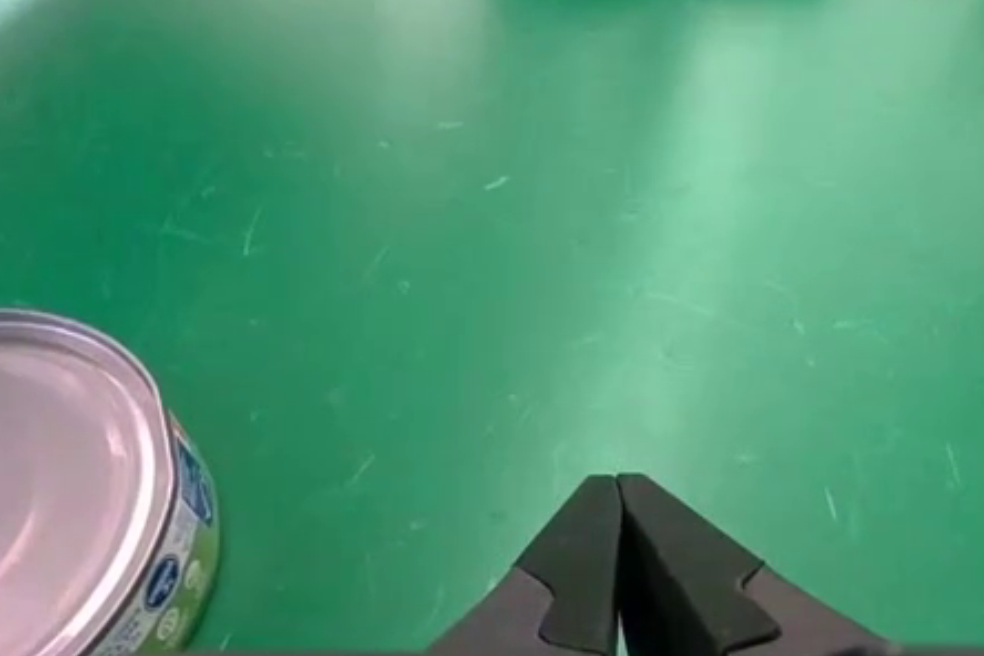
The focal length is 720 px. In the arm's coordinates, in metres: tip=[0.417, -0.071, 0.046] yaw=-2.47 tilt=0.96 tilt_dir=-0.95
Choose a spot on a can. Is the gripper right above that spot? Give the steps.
Can: pixel (32, 499)
Going straight down, the gripper lands at: (588, 610)
Gap right in the picture: about -0.099 m
Gap up in the picture: about 0.006 m
Picture right, in the arm's axes = (cos(yaw), sin(yaw)) = (cos(-2.47), sin(-2.47)) = (-0.783, -0.622)
Picture up, in the arm's axes = (-sin(yaw), cos(yaw)) = (0.622, -0.783)
Move = gap right * picture right + gap up * picture up = -0.099 * (-0.783, -0.622) + 0.006 * (0.622, -0.783) = (0.081, 0.057) m
Target = tip + move = (0.417, -0.071) + (0.081, 0.057) = (0.498, -0.014) m
Distance to move = sqrt(0.081^2 + 0.057^2) = 0.099 m
Lined up (within 0.02 m)? 0.099 >= 0.02, so no
